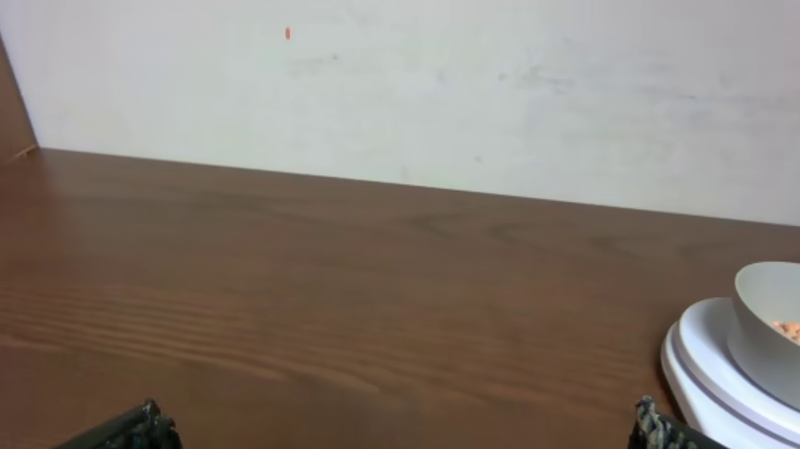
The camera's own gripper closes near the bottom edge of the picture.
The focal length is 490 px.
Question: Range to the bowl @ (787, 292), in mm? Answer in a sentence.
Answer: The depth is 330 millimeters.

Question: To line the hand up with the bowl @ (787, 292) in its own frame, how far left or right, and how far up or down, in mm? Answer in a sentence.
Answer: It's 263 millimeters to the right and 88 millimeters down.

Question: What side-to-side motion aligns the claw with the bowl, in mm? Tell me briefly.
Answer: Roughly 263 millimeters to the right.

